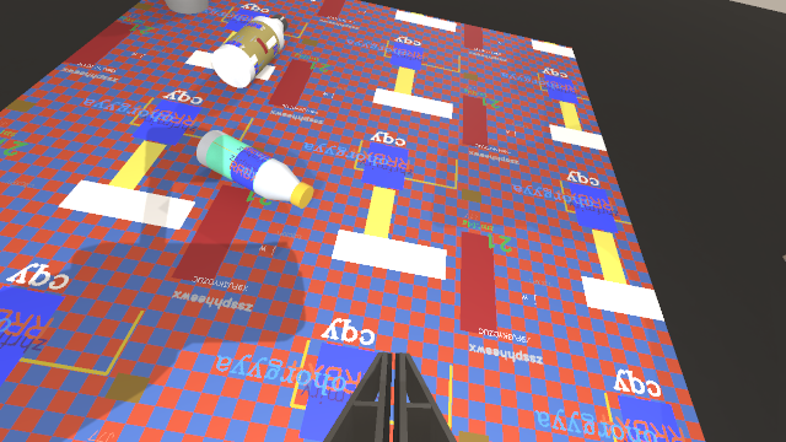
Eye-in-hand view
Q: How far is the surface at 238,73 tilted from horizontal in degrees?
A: 90
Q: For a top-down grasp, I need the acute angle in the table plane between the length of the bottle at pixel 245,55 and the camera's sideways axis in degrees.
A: 75
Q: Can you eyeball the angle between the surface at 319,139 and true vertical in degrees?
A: 90
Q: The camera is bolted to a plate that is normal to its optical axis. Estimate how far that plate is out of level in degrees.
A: 39
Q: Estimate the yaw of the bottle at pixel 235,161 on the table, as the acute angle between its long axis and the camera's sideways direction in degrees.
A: 28
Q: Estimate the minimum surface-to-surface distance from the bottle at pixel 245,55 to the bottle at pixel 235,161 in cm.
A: 13.9
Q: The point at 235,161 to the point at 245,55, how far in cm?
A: 21.5
